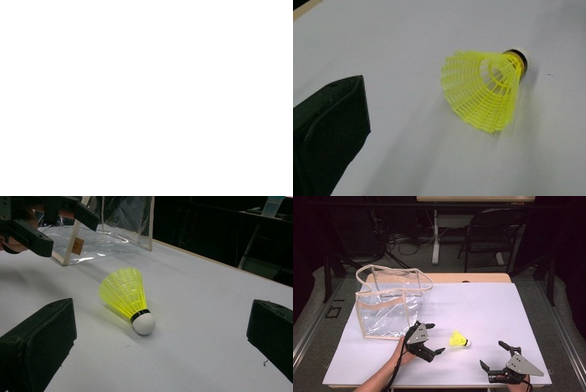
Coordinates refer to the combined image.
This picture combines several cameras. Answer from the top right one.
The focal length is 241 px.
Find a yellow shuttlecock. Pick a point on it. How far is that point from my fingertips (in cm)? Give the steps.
Where the fingertips would meet: pixel (488, 99), depth ≈ 11.4 cm
Yellow shuttlecock: pixel (484, 87), depth ≈ 21.3 cm
Forward = object depth − fingertip depth = 21.3 − 11.4 = 9.9 cm
Right of the fingertips ≈ 0.5 cm
Down from the fingertips ≈ -0.4 cm
Straight-line distance = √(forward² + right² + down²) = √(9.9² + 0.5² + (-0.4)²) = 9.9 cm
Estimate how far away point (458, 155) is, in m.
0.176
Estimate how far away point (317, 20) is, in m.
0.357
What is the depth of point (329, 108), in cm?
6.2
